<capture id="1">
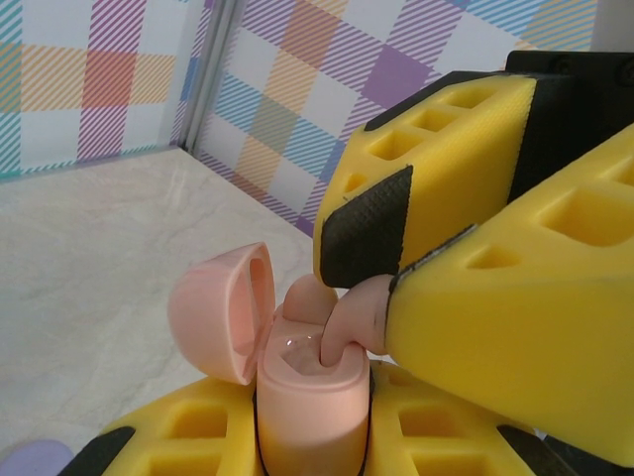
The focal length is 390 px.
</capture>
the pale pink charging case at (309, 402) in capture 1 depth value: 60 mm
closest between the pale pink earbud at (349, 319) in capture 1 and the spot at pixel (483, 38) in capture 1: the pale pink earbud at (349, 319) in capture 1
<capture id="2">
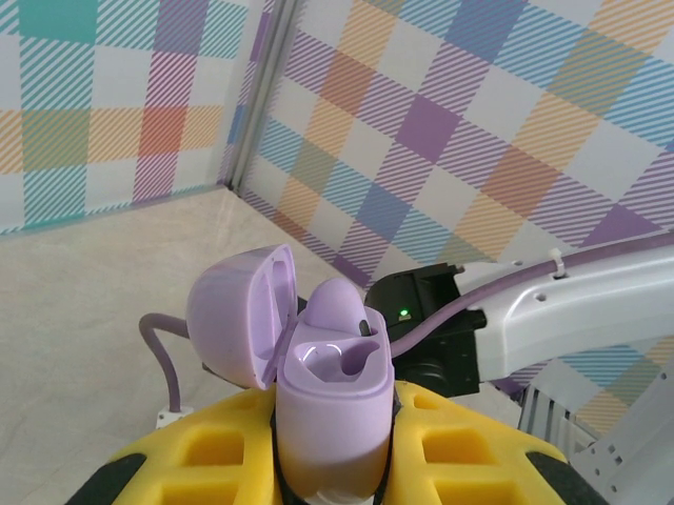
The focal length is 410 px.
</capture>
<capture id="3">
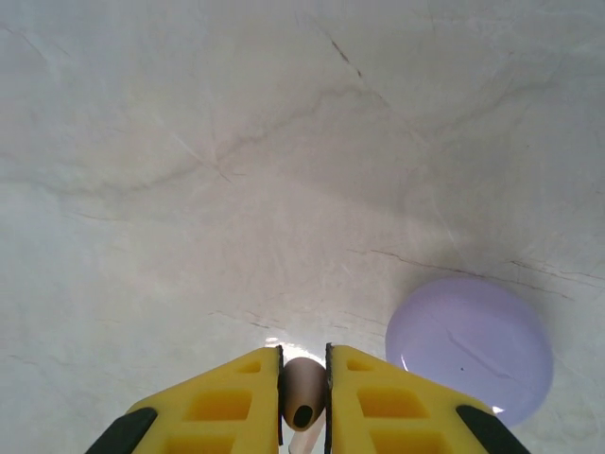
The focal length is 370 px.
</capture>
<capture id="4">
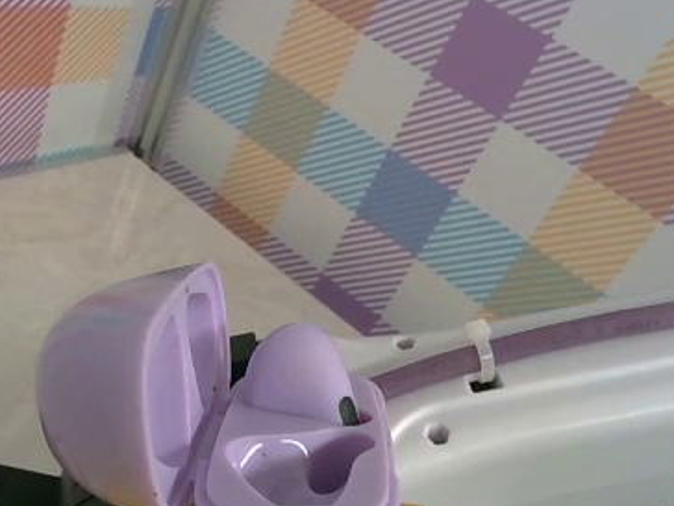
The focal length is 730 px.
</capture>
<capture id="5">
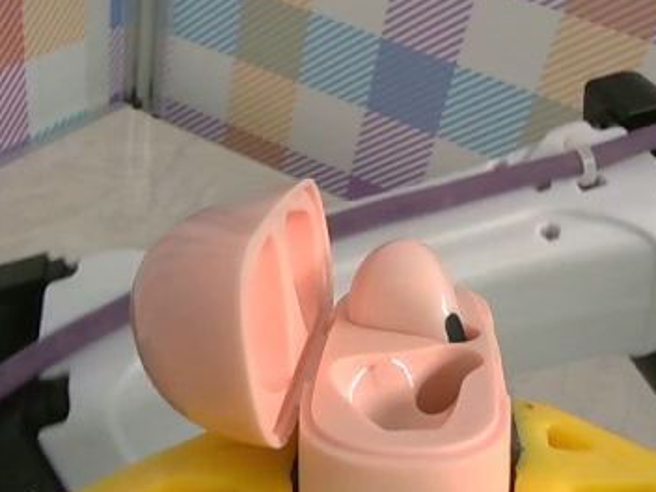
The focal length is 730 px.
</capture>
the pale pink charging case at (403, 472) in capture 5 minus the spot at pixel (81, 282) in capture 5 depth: -146 mm
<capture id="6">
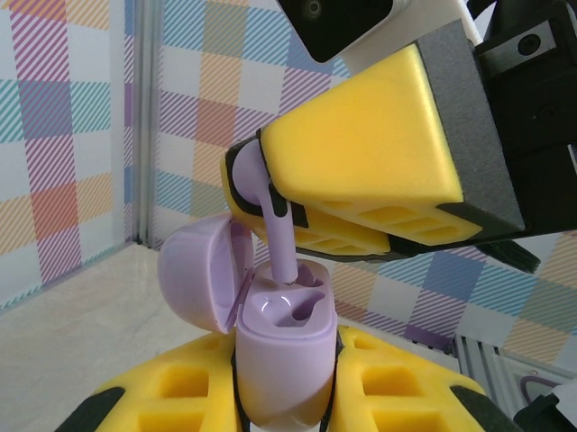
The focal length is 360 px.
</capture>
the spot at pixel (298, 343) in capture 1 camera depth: 75 mm
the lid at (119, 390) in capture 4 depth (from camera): 67 mm
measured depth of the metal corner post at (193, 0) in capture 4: 839 mm
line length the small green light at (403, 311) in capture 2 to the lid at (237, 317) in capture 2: 198 mm
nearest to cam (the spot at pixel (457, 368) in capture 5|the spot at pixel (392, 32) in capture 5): the spot at pixel (457, 368) in capture 5
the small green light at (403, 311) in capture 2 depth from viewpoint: 255 mm
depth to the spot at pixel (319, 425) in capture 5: 68 mm
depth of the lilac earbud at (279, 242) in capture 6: 78 mm
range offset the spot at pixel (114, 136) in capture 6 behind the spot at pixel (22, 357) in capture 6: 238 mm
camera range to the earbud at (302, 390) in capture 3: 80 mm
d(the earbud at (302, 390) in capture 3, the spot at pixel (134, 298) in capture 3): 141 mm
